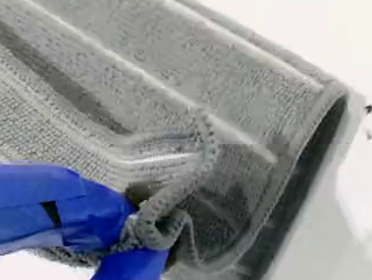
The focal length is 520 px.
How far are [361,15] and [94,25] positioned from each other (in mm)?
87

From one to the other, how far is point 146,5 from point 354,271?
0.110m

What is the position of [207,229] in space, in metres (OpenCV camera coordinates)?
(0.007, 0.028, 0.165)

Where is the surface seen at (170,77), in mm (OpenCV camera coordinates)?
(-5, -20, 170)

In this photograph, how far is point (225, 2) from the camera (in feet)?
0.592

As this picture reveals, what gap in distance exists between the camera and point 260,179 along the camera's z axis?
6.27 inches

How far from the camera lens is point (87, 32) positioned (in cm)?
18.0

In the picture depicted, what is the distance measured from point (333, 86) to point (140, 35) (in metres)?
0.064

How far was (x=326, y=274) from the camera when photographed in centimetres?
17.1

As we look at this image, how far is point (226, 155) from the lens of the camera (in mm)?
163

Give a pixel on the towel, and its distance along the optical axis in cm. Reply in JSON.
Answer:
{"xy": [62, 42], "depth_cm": 18.1}

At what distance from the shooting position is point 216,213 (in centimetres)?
16.4

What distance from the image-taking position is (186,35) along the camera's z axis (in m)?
0.171

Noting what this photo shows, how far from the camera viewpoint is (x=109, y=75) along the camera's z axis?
175mm
